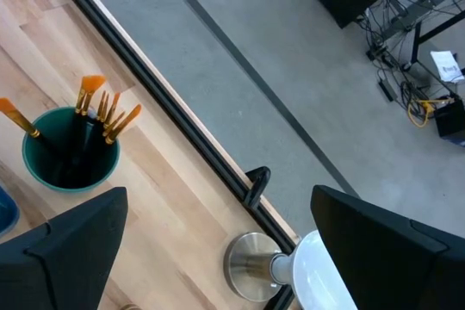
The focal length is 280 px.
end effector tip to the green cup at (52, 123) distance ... 23.7 cm
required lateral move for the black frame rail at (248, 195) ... right
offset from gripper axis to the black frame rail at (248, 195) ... 6.6 cm to the right, 16.9 cm down
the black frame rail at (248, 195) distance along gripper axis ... 30.8 cm
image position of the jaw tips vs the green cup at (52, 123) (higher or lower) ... lower
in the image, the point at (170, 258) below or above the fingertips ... below
